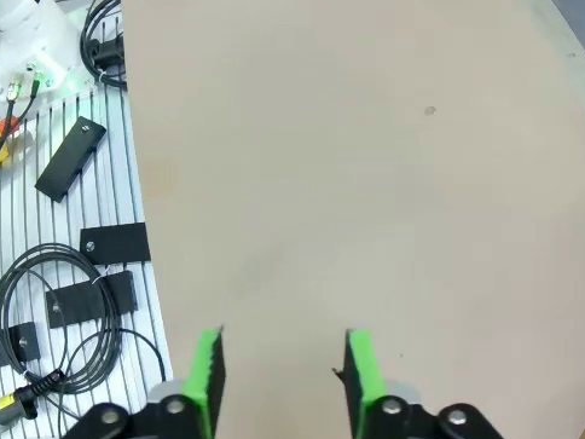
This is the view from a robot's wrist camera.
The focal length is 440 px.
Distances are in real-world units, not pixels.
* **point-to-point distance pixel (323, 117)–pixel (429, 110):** 12.4 cm
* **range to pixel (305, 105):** 49.6 cm
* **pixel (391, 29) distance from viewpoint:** 51.8 cm
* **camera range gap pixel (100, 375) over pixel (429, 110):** 7.5 cm
